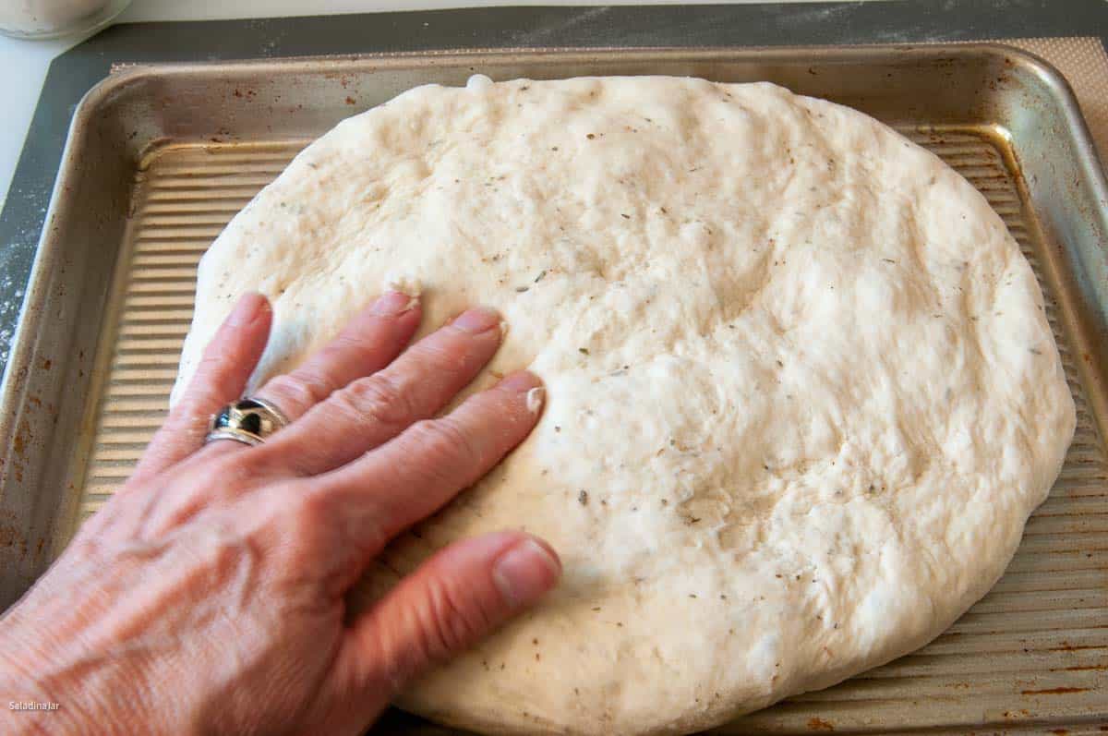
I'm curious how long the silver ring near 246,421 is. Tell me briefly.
Roughly 2.1 cm.

